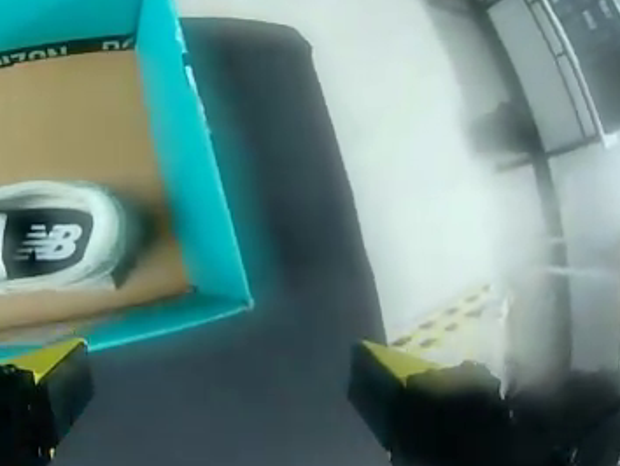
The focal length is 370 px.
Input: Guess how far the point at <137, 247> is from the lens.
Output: approx. 31.4cm
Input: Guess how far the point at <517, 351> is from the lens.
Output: approx. 198.3cm
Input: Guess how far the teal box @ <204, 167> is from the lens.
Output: approx. 21.8cm
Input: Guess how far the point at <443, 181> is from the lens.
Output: approx. 172.4cm
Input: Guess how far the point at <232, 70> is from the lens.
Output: approx. 39.0cm
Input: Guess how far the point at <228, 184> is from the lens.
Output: approx. 37.2cm
